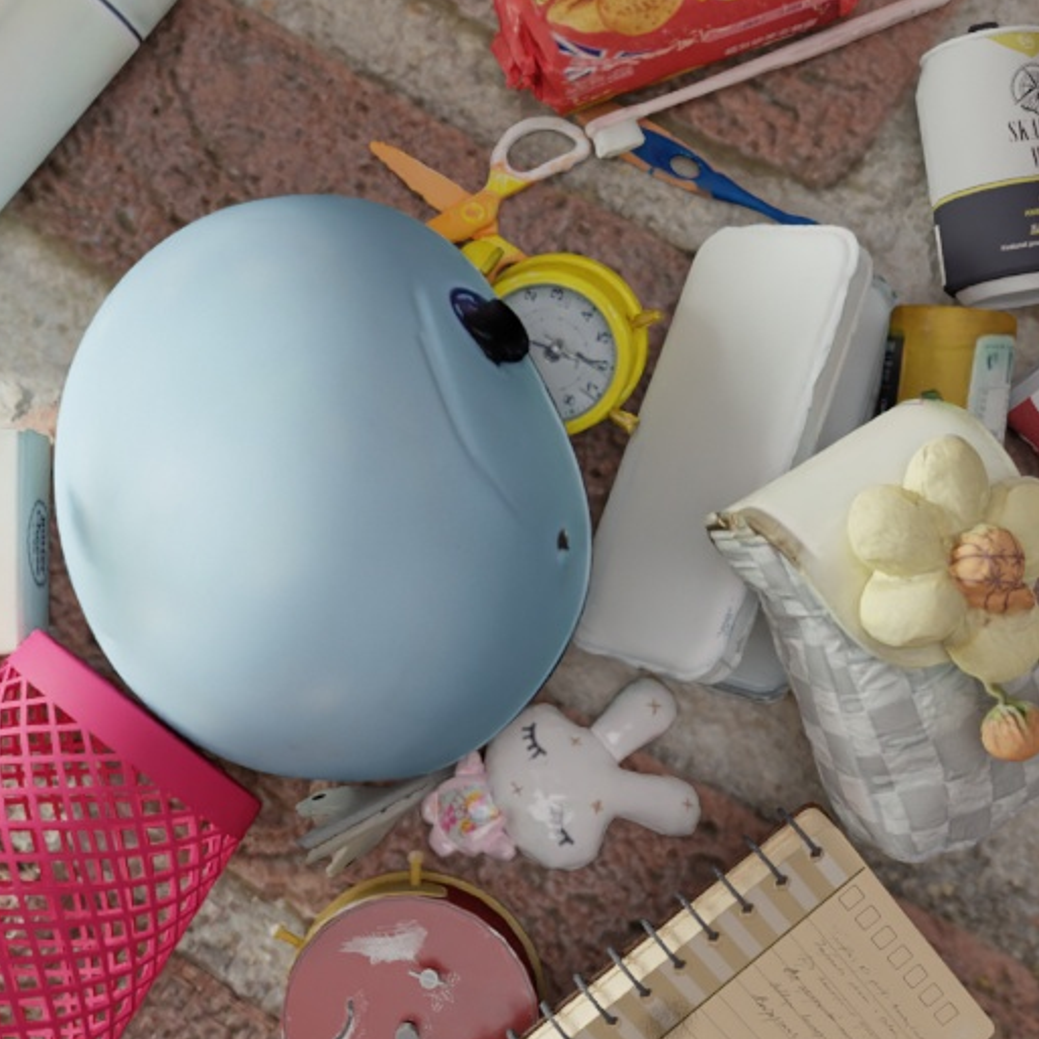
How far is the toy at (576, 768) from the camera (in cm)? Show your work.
Endpoints: (429, 846), (686, 782)
True size ≈ 11.8 cm
Size in pixels = √((686 - 429)² + (846 - 782)²) = 265 px
Focal length ≈ 1860 px
Distance from the camera = focal length · true size / size in pixels = 1860 · 11.8 / 265 = 82.8 cm
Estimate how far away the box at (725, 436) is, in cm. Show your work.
Endpoints: (812, 225), (667, 678)
True size ≈ 21.5 cm
Size in pixels = √((812 - 667)² + (678 - 225)²) = 476 px
Distance from the camera = focal length · true size / size in pixels = 1860 · 21.5 / 476 = 84.0 cm
